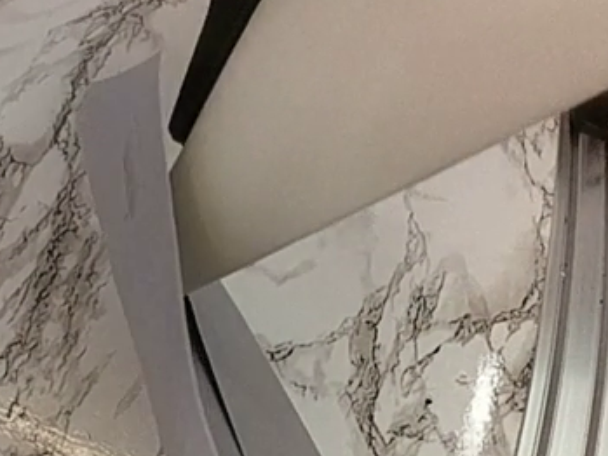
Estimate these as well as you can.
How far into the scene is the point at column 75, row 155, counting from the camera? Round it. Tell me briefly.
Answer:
From the viewpoint of this photo, the point at column 75, row 155 is 34 centimeters away.
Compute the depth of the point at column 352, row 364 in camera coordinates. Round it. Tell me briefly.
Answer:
Looking through the camera, the point at column 352, row 364 is about 28 centimeters away.
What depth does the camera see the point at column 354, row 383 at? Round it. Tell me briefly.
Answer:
The point at column 354, row 383 lies at roughly 28 centimeters from the camera.
